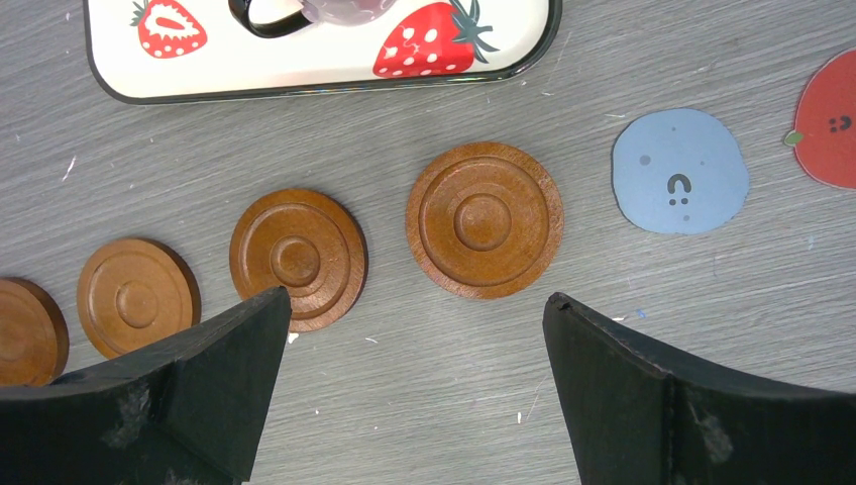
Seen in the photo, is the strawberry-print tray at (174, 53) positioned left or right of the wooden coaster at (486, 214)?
left
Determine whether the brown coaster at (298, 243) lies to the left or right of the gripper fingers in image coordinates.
left
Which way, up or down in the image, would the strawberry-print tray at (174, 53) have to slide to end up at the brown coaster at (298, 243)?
down
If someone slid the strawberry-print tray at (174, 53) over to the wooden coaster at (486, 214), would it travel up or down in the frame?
down
